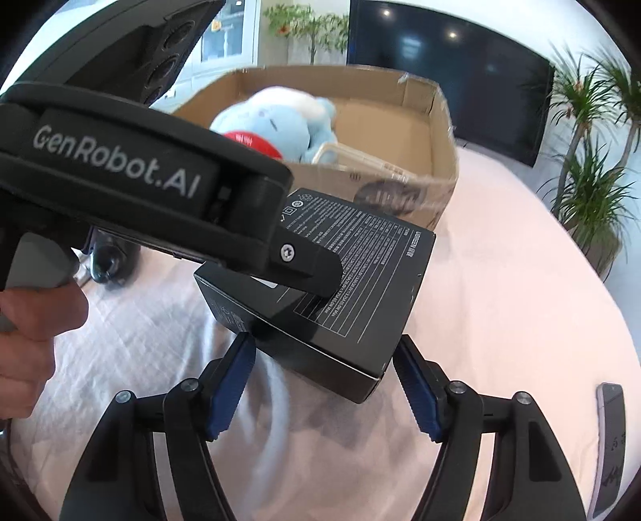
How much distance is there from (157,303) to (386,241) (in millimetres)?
176

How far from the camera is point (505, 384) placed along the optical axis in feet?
0.433

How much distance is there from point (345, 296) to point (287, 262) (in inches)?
1.61

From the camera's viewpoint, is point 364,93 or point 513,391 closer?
point 513,391

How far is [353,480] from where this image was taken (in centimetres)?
9.5

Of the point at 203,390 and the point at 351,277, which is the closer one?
the point at 203,390

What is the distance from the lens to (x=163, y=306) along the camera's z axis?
167 mm

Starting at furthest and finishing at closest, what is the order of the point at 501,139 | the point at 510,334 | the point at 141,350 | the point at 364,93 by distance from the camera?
the point at 501,139 > the point at 364,93 > the point at 510,334 > the point at 141,350

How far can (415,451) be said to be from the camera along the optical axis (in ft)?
0.349

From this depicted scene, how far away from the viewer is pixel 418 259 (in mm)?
123

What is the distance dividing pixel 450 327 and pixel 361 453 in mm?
116

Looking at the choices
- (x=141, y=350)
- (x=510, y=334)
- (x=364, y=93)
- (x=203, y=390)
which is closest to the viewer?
(x=203, y=390)

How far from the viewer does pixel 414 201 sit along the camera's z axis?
0.651ft

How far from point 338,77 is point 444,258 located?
0.400 meters

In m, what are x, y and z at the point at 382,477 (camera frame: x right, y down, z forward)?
(0.034, 0.110, 0.096)

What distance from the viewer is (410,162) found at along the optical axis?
1.007 feet

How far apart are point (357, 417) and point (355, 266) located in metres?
0.086

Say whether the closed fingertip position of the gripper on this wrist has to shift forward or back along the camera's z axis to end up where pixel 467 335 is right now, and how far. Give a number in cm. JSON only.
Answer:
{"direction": "forward", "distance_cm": 3.6}

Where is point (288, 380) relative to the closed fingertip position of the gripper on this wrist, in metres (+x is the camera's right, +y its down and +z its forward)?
(-0.020, 0.028, 0.008)

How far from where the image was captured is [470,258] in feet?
0.771

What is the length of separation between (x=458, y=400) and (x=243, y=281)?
98 millimetres

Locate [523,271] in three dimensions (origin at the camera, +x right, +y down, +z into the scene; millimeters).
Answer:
(248, -1, 228)

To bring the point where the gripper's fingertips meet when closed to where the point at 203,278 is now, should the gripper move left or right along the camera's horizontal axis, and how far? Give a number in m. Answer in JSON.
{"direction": "left", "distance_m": 0.057}

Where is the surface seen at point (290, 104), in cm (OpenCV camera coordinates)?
(-3.7, -20.7, 25.3)

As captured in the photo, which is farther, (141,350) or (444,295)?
(444,295)

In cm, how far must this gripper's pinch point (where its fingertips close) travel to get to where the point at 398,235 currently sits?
7.3

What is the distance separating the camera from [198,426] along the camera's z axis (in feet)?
0.189
